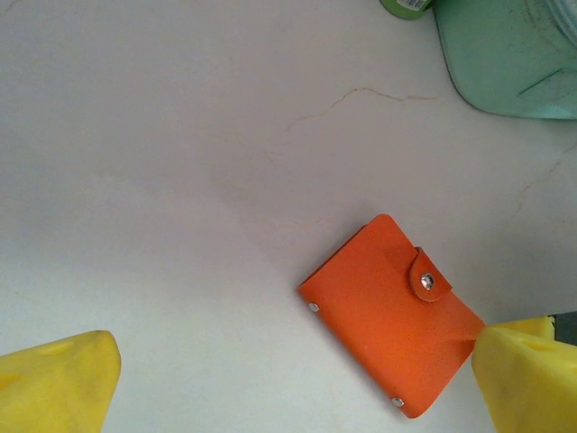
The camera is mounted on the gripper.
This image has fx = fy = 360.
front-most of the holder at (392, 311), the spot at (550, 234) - The holder at (392, 311)
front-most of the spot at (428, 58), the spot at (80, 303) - The spot at (80, 303)
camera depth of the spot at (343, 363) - 8.4 inches
